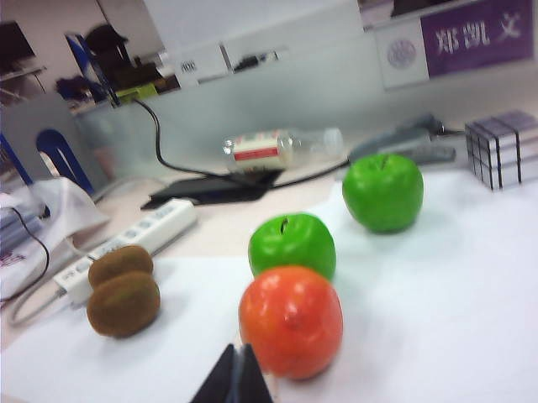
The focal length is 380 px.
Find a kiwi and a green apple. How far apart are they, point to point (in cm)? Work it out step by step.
Kiwi: at (123, 304), depth ≈ 37.6 cm
Green apple: at (383, 185), depth ≈ 36.5 cm
Gap in the image plane ≈ 27.7 cm
Depth gap = 37.6 - 36.5 = 1.1 cm
Straight-line distance = sqrt(gap in the image plane^2 + depth gap^2) = sqrt(27.7^2 + 1.1^2) = 27.7 cm
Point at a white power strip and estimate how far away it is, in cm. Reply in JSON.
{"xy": [161, 226], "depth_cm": 53.3}
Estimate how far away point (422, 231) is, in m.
0.38
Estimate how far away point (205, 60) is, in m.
0.89
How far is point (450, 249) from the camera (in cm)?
34.8
